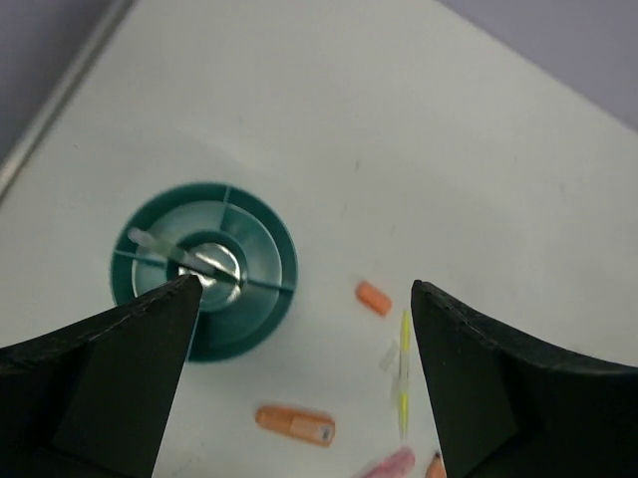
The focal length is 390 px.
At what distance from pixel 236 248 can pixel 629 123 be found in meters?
0.617

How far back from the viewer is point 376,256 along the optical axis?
1.494 ft

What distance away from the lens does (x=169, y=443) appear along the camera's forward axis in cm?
38.1

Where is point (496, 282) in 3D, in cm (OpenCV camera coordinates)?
(22.4, 5.0, 49.1)

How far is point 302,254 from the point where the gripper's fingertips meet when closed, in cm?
28.6

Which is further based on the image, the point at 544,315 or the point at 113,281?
the point at 544,315

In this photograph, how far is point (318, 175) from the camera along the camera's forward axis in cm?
45.0

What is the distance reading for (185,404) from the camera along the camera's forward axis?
0.388 metres

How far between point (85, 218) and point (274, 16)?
312 millimetres

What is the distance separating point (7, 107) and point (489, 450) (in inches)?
19.80

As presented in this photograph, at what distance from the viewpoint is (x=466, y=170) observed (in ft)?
1.637

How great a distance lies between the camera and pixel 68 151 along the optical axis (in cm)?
38.8

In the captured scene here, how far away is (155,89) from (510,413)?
1.472ft

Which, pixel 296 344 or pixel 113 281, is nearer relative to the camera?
pixel 113 281

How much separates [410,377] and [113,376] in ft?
1.343

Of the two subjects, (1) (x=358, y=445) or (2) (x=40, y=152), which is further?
(1) (x=358, y=445)

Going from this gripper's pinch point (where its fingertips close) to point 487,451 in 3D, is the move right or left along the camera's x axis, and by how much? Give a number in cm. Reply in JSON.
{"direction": "right", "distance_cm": 4.2}

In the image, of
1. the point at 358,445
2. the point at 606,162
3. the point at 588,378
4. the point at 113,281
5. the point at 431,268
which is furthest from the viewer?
the point at 606,162

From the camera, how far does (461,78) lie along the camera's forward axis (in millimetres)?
515

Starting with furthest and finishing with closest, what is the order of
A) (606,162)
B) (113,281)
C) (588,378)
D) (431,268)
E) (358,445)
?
(606,162) > (431,268) > (358,445) > (113,281) > (588,378)

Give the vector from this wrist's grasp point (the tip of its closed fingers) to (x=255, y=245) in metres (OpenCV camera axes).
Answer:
(-0.050, -0.014, 0.199)

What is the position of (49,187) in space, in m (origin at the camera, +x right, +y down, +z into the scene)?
(-0.265, -0.054, 0.380)

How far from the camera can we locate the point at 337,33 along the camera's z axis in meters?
0.477

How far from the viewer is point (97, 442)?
0.083 m

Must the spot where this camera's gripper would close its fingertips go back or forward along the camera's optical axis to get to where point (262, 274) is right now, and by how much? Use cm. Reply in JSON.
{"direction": "forward", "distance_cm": 20.0}

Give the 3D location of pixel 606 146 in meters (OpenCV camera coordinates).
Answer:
(0.419, -0.140, 0.563)

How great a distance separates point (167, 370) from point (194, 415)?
31.0 cm
